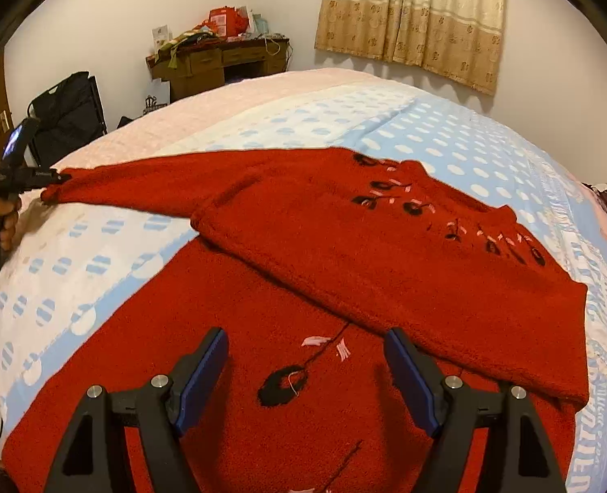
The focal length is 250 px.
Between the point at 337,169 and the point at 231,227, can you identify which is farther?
the point at 337,169

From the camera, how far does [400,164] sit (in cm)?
29.4

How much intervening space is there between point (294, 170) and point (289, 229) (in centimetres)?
9.5

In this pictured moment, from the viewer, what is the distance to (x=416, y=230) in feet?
0.67

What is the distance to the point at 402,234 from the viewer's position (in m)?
0.20

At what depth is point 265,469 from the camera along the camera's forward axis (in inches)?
3.03

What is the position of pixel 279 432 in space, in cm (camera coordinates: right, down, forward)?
(-1.1, 8.6, 9.2)

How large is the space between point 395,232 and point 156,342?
0.19 m

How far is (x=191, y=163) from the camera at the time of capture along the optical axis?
11.11 inches

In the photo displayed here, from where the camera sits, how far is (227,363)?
0.12 m

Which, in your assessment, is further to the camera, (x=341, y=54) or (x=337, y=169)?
(x=341, y=54)

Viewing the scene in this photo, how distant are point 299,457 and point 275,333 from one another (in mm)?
69

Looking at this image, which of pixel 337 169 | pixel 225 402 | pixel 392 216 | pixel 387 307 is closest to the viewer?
pixel 225 402

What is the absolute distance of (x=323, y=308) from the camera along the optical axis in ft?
0.48

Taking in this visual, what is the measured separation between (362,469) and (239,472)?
0.06 m

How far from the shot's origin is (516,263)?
181 millimetres

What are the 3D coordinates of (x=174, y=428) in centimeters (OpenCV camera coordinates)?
(-3.8, 5.1, 5.0)
